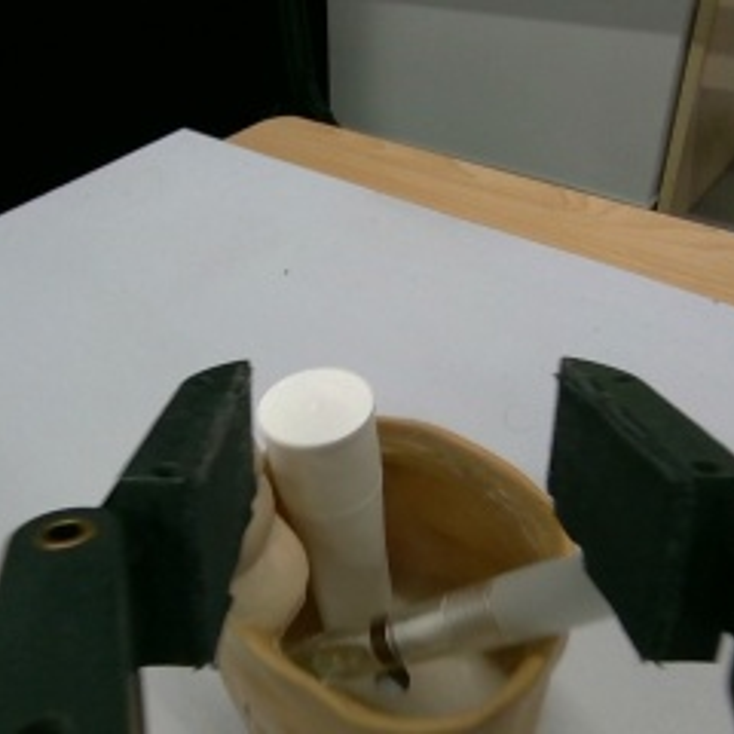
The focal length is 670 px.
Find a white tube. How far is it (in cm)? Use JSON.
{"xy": [319, 405], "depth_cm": 13.6}
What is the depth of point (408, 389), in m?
0.279
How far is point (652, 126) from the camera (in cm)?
130.4
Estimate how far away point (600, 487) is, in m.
0.082
